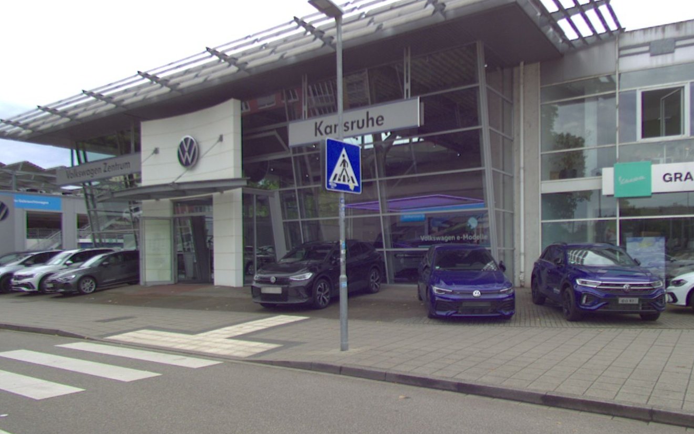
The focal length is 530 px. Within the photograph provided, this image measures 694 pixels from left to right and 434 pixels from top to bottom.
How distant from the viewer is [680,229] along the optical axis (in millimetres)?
24416

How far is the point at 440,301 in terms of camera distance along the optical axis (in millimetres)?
10062

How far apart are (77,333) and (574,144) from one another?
13.8 meters

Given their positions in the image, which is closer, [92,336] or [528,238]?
[92,336]

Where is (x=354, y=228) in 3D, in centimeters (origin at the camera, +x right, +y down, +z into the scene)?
(57, 86, 3924)

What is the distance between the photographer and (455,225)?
2397 centimetres

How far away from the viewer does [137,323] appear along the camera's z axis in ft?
39.9

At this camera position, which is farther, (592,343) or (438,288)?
(438,288)

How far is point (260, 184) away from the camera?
71.3 feet

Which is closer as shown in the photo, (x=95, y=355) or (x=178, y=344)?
(x=95, y=355)

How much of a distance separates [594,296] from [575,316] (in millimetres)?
658

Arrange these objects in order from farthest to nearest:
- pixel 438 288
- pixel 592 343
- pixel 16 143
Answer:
pixel 16 143 > pixel 438 288 > pixel 592 343

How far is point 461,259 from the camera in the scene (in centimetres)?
1317

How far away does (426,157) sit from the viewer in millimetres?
29446

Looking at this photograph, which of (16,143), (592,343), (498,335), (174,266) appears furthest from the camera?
(16,143)

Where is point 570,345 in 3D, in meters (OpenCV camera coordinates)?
(3.38, 1.88, 7.60)

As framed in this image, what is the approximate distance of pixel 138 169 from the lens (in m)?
22.2

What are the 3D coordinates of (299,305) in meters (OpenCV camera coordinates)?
(-1.13, 2.09, 12.70)

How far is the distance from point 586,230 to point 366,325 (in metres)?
10.9

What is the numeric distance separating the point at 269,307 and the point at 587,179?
31.0 ft

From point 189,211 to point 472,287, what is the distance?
15.3m

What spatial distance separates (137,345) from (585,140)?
43.1 ft

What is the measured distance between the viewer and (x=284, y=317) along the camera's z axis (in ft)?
39.3
